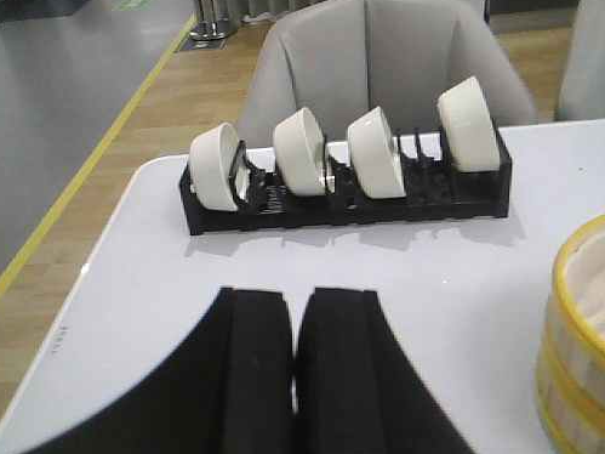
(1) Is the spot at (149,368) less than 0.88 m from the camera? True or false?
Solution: true
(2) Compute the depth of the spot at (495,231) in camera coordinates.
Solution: about 0.71 m
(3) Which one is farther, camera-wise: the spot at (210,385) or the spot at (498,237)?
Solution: the spot at (498,237)
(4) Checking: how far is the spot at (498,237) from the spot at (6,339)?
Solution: about 1.66 m
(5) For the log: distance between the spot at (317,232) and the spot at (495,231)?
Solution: about 0.21 m
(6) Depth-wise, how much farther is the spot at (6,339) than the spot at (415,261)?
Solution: about 1.17 m
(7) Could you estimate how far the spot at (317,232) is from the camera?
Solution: about 0.75 m
